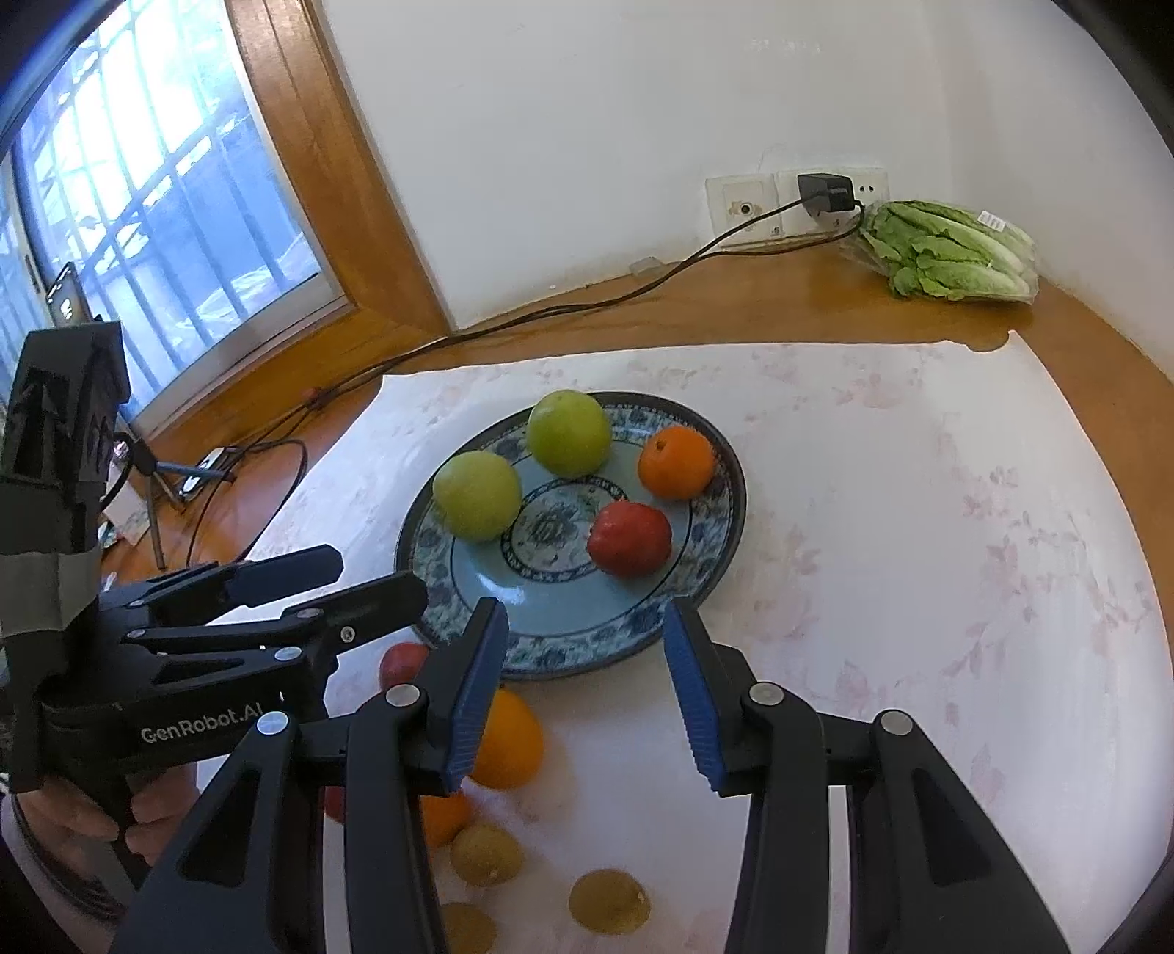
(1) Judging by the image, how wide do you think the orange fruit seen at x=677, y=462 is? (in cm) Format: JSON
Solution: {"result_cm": 3.3}
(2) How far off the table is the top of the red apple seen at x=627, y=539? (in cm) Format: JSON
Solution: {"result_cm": 3.5}
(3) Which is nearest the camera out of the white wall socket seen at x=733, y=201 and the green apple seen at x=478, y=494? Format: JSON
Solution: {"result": "green apple"}
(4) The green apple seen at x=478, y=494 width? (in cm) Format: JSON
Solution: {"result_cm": 4.1}
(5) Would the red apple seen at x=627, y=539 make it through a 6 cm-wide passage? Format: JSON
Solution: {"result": true}
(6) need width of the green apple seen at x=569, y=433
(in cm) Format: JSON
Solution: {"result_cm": 4.3}
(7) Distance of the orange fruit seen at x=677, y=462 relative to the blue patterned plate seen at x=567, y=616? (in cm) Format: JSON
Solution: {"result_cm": 8.1}
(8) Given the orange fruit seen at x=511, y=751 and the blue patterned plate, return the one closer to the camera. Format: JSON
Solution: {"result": "orange fruit"}
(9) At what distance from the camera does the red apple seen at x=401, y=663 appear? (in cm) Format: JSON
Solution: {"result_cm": 16.4}
